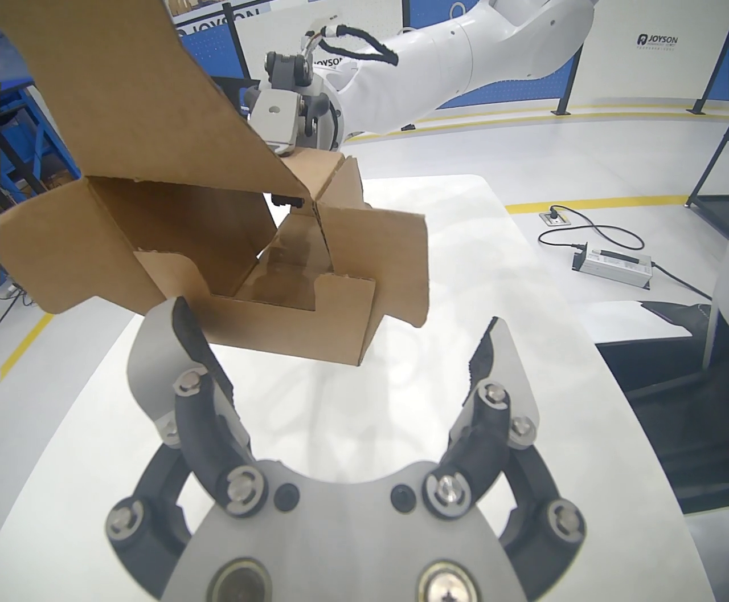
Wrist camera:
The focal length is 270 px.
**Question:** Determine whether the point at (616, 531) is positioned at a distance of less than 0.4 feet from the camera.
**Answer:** No

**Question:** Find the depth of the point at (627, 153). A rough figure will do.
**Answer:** 6 feet

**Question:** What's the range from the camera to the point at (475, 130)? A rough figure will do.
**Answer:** 8 feet

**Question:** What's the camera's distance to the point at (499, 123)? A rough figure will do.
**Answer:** 8 feet

